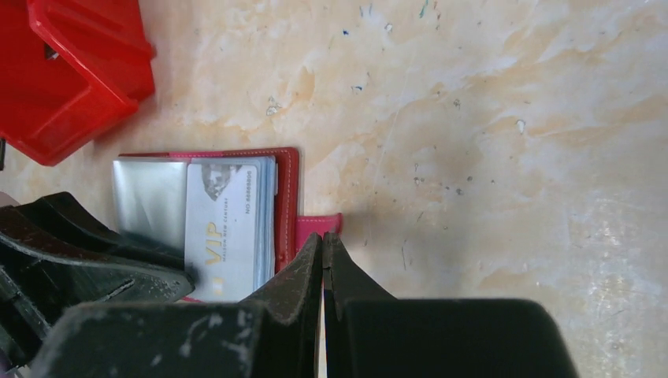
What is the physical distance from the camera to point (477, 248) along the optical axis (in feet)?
0.516

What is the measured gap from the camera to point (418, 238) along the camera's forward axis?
17.0 centimetres

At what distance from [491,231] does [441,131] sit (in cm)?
5.3

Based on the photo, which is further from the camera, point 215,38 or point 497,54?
point 215,38

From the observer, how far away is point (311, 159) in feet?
0.653

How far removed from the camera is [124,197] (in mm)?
247

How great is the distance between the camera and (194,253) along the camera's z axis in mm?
214

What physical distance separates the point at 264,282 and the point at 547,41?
18.5cm

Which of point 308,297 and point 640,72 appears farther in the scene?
point 640,72

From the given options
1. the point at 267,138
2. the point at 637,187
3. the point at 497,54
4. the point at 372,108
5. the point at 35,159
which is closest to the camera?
the point at 637,187

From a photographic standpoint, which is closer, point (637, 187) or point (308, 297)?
point (308, 297)

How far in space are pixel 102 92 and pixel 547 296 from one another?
0.920 feet

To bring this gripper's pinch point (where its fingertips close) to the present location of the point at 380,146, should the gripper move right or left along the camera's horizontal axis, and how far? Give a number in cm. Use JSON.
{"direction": "right", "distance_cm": 2.8}

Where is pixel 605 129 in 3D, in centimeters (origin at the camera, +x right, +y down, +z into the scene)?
(11.1, -2.5, 13.8)

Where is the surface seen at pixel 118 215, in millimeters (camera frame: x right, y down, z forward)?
(-161, 18, 252)

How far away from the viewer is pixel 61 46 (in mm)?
202

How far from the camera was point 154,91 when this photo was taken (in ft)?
0.866

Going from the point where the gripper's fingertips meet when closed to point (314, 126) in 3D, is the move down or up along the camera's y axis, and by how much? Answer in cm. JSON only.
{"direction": "up", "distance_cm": 5.8}

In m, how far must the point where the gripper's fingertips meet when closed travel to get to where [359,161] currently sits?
0.055

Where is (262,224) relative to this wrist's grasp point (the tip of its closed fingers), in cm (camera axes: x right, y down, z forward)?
(-3.7, -0.2, 4.6)

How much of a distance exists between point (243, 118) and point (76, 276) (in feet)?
0.457

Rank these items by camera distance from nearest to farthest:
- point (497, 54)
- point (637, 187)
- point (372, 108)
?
point (637, 187)
point (497, 54)
point (372, 108)

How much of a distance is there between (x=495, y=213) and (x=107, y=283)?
22.2cm

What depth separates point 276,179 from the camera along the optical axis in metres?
0.198

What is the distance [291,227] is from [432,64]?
115 mm

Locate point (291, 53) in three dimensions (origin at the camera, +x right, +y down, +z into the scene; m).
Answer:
(-0.026, -0.084, 0.208)

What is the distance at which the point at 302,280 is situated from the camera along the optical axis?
0.090 metres
